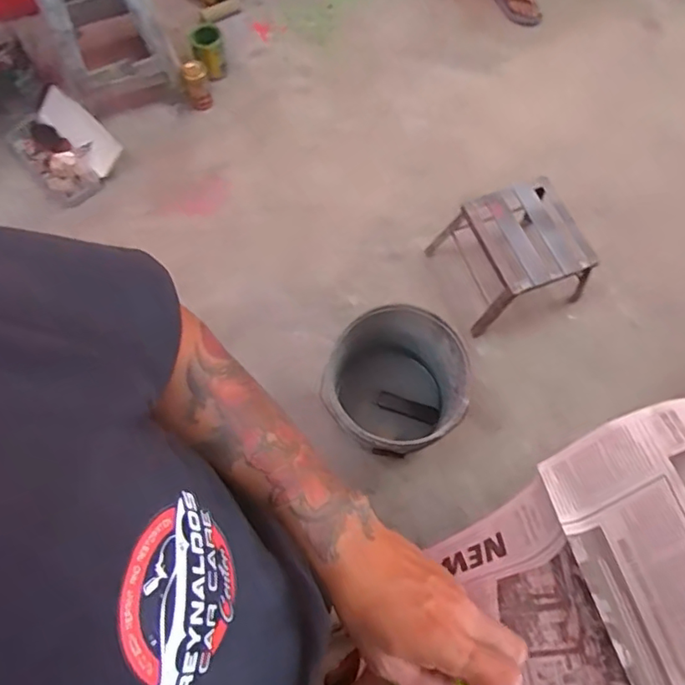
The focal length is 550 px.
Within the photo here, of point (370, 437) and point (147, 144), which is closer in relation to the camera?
point (370, 437)

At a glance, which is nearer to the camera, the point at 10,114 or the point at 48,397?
the point at 48,397

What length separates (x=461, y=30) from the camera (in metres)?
1.839

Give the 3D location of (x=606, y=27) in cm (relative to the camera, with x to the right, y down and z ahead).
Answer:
(88.6, -105.4, 185.4)

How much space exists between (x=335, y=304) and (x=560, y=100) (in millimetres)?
1025

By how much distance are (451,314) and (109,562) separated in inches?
58.46

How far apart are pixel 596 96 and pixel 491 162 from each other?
0.432 meters

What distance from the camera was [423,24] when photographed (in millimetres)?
1813

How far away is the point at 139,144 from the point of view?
5.280ft

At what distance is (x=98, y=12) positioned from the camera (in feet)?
5.127

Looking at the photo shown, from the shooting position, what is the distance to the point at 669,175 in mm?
1757

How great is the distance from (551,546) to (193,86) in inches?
60.86

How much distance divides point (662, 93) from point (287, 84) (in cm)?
123.2

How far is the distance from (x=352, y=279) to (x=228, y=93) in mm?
689

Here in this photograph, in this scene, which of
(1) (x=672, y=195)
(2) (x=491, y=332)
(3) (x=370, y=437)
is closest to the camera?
(3) (x=370, y=437)

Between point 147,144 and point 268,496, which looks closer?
point 268,496

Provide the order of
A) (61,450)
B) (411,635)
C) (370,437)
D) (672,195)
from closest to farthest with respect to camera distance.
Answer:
(61,450), (411,635), (370,437), (672,195)

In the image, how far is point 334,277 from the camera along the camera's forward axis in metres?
1.556

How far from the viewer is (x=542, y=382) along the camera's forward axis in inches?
56.02

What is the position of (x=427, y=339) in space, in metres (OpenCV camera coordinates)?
(0.187, -0.006, 1.219)

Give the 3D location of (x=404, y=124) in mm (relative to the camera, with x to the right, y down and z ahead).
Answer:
(196, -689, 1744)

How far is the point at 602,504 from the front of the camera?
0.535 m

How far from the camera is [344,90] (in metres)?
1.716
